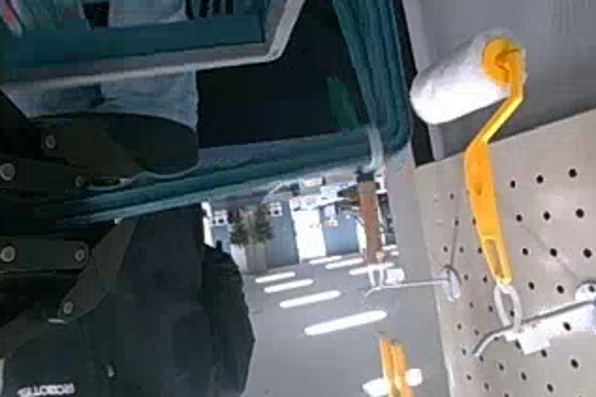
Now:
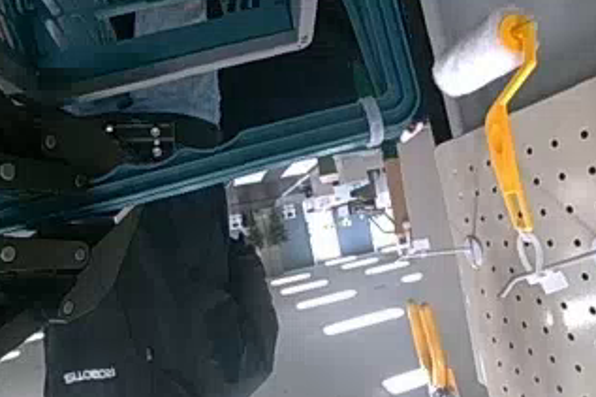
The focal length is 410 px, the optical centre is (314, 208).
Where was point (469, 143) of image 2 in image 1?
[449, 169]
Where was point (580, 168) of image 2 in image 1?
[566, 209]
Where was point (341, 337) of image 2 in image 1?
[323, 338]
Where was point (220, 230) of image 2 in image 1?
[193, 239]
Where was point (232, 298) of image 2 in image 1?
[204, 310]
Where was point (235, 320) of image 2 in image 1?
[206, 334]
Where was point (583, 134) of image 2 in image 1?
[572, 173]
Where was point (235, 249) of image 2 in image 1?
[211, 257]
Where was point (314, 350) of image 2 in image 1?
[296, 351]
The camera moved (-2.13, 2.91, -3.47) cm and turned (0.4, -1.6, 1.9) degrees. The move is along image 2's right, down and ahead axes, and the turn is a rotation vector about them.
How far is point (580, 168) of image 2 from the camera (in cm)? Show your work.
In image 1: (566, 209)
Lens distortion: small
Corrected for the turn = (566, 209) rotated by (-0.4, 1.6, -1.9) degrees = (582, 203)
Shift in y = 203 - 168 = 35 px
Pixels from centre = 203 - 208 = -5 px
Depth = (focal length * move down - pixels from centre * move ahead) / shift = (410 * 2.91 - (-5) * (-3.47)) / 35 = (1193.1 - 17.35) / 35 = 1175.75 / 35 = 33.6 cm
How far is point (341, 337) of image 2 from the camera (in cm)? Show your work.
In image 1: (323, 338)
Lens distortion: small
Corrected for the turn = (323, 338) rotated by (-0.4, 1.6, -1.9) degrees = (339, 341)
Shift in y = 341 - 337 = 4 px, too small to triangulate
Depth ~ 409.6 cm
